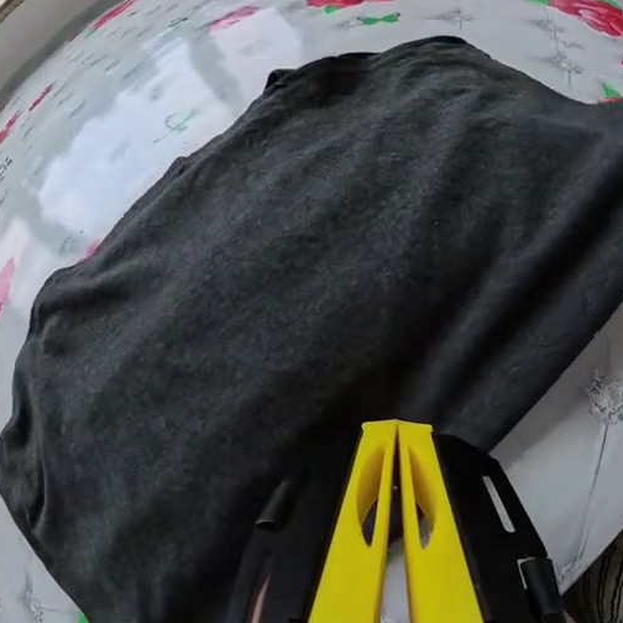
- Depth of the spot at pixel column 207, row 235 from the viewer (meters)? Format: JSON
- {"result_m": 0.249}
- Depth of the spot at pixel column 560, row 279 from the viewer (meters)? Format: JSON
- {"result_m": 0.171}
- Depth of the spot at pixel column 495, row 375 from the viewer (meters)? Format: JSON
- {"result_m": 0.162}
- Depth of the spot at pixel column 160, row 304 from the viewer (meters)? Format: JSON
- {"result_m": 0.236}
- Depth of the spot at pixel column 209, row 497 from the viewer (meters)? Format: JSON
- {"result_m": 0.171}
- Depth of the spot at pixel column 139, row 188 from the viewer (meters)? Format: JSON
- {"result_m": 0.329}
